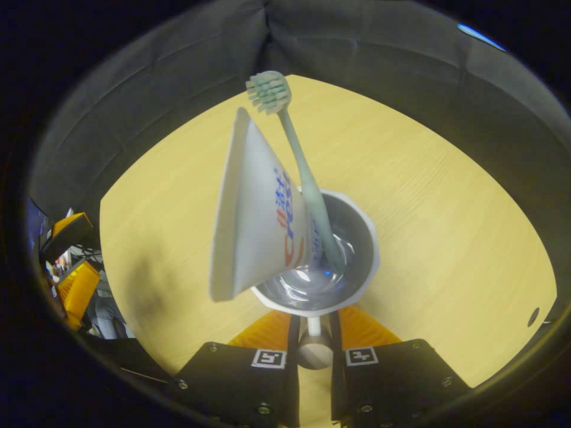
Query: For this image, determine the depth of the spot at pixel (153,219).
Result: about 30.2 cm
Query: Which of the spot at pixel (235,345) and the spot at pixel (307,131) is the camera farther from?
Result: the spot at pixel (307,131)
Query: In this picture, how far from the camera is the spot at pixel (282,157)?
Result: about 29.9 cm
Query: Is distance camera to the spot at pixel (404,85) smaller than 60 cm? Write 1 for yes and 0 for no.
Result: 1
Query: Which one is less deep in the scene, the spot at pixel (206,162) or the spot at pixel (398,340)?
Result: the spot at pixel (398,340)
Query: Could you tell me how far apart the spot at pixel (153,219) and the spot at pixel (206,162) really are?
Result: about 16.0 cm
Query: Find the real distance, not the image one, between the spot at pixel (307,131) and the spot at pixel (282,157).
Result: about 8.6 cm
